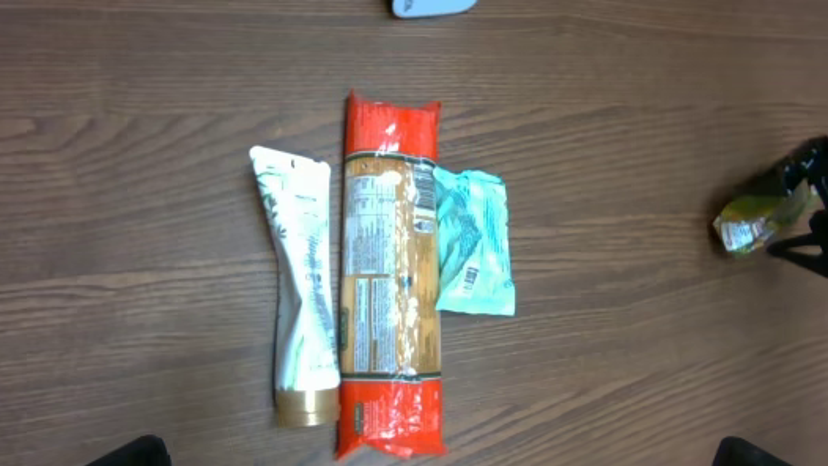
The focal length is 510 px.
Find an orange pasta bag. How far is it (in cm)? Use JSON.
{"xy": [389, 317], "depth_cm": 40.5}
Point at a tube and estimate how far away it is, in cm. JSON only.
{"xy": [292, 175], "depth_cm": 39.7}
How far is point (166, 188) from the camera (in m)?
0.403
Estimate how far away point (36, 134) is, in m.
0.381
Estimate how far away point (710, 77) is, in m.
0.591
